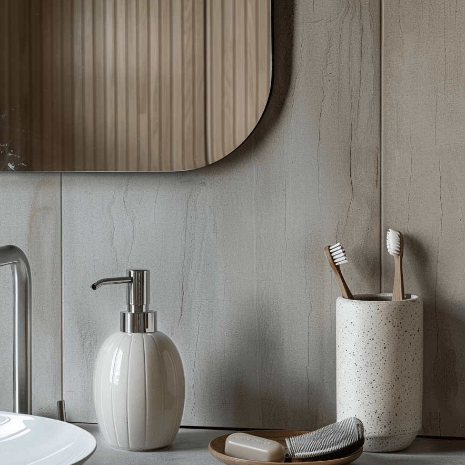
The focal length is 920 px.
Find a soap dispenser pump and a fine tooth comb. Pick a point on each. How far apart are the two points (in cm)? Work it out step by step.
Soap dispenser pump: at (137, 375), depth ≈ 88.3 cm
Fine tooth comb: at (327, 441), depth ≈ 83.5 cm
Gap in the image plane ≈ 18.3 cm
Depth gap = 88.3 - 83.5 = 4.8 cm
Distance = √(gap in the image plane² + depth gap²) = √(18.3² + 4.8²) = 18.9 cm
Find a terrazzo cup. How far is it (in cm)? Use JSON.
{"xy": [381, 367], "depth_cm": 86.6}
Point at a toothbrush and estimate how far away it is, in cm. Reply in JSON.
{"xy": [397, 261], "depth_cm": 90.2}
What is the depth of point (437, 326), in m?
0.93
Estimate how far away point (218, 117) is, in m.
0.95
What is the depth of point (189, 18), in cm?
95.3
